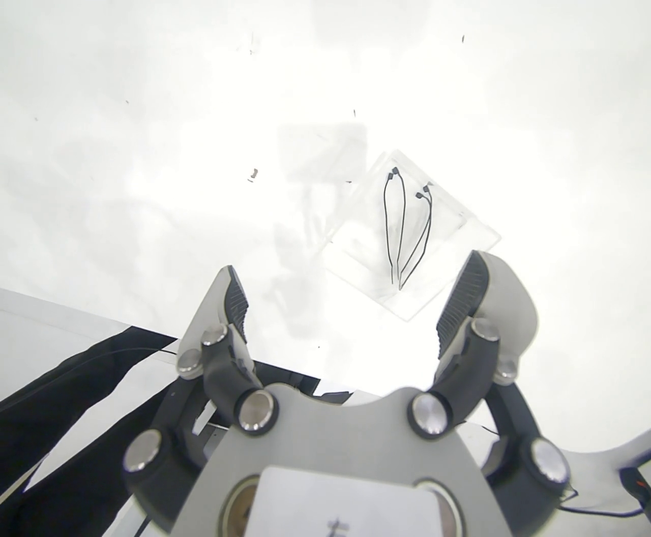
is the spot at pixel (373, 193) more distant from the lens than the spot at pixel (87, 428) Answer: No.
Report the depth value at the white table at (153, 153). Measure in inches. Leave out the unit. Answer: 7.1
Which object lies further away from the lens, the spot at pixel (573, 187) or the spot at pixel (231, 362)? Answer: spot at pixel (573, 187)
Is the camera more than 3in away from the spot at pixel (159, 128)? Answer: Yes.
Quick one: depth of the spot at pixel (140, 49)? Measure in inches. Leave out the unit. Answer: 6.0
What's the z-distance of the spot at pixel (259, 170) from the camera? Measure in inches. Leave out the unit. Answer: 7.1
how far is it the white table at (153, 153) to the spot at pixel (140, 49)
Measure in inches. Leave out the unit. Answer: 2.6
Tell me how far it is between the spot at pixel (231, 362) and the spot at pixel (87, 428). Measure in inches. Leave out the unit. Answer: 106.5
